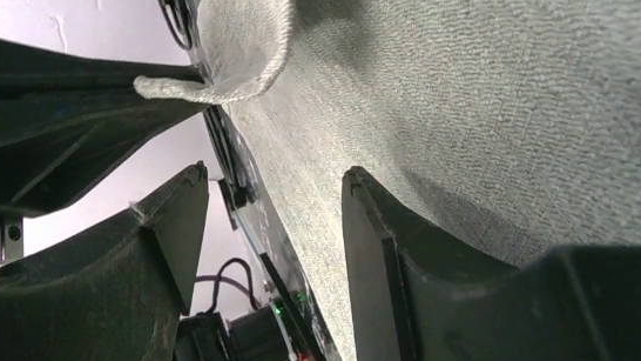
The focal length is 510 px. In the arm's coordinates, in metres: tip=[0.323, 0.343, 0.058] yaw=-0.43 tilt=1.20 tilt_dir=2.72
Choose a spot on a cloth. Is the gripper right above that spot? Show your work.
Cloth: pixel (498, 24)
Spot straight below the gripper: (383, 139)
Offset right in the picture ~ 0.025 m
Offset up in the picture ~ 0.066 m
Picture right, in the arm's axes = (cos(yaw), sin(yaw)) = (cos(-0.43), sin(-0.43)) = (0.909, -0.417)
Picture up, in the arm's axes = (-sin(yaw), cos(yaw)) = (0.417, 0.909)
Move = offset right * picture right + offset up * picture up = 0.025 * (0.909, -0.417) + 0.066 * (0.417, 0.909) = (0.050, 0.050) m
Target = tip + move = (0.323, 0.343) + (0.050, 0.050) = (0.373, 0.393) m
Length of the move = sqrt(0.050**2 + 0.050**2) = 0.071 m
Lined up (within 0.02 m)? 0.071 >= 0.02, so no
